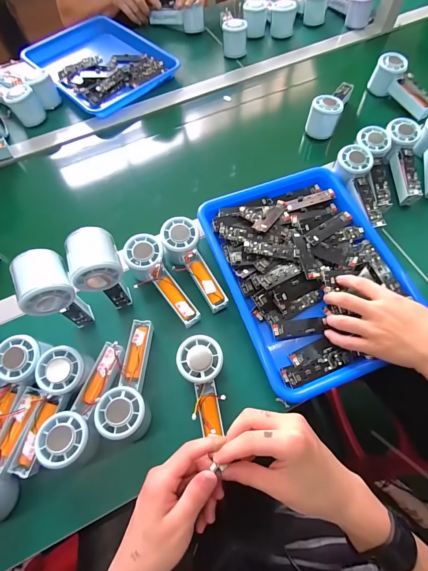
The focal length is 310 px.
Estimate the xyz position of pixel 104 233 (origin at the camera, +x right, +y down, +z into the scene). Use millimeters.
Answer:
(-134, -64, 380)

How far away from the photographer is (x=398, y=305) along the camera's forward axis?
1.226 ft

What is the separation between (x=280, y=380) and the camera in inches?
16.21

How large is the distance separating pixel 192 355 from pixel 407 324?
257mm

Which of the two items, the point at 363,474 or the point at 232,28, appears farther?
the point at 363,474

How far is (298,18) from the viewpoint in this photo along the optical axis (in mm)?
818

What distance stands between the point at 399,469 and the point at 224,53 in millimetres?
1190

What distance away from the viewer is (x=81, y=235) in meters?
0.366

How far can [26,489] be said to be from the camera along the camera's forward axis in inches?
15.03

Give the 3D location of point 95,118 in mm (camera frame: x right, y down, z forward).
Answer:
(-255, -359, 669)

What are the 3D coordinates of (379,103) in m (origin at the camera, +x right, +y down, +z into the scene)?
(0.375, -0.412, 0.704)

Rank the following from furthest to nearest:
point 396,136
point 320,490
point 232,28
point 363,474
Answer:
point 363,474 → point 232,28 → point 396,136 → point 320,490

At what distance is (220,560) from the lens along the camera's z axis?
1.239ft

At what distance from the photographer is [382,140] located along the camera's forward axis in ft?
1.774

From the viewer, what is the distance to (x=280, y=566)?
1.201 ft

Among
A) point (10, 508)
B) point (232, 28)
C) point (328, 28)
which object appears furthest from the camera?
point (328, 28)

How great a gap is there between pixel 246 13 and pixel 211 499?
38.72 inches

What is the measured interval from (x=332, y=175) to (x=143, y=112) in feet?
1.470

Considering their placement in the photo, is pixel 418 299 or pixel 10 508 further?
pixel 418 299

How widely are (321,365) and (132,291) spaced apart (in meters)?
0.302

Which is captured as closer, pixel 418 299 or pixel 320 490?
pixel 320 490

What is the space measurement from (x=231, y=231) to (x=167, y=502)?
357mm

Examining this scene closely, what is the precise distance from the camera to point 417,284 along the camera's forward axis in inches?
19.54
